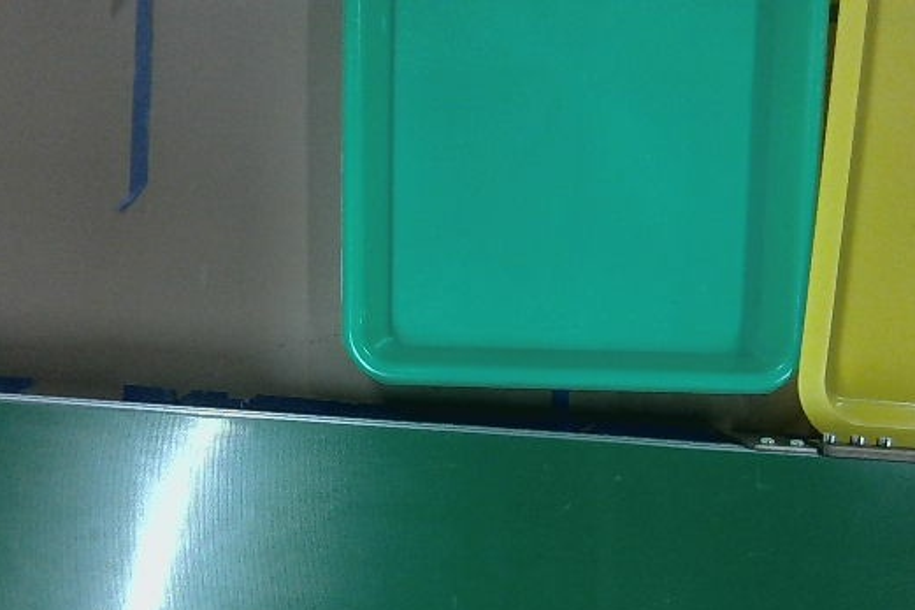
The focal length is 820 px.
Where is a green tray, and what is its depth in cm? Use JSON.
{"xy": [580, 176], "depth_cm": 45.4}
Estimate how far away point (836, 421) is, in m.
0.44
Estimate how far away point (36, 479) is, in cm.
40.4
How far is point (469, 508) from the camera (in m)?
0.41
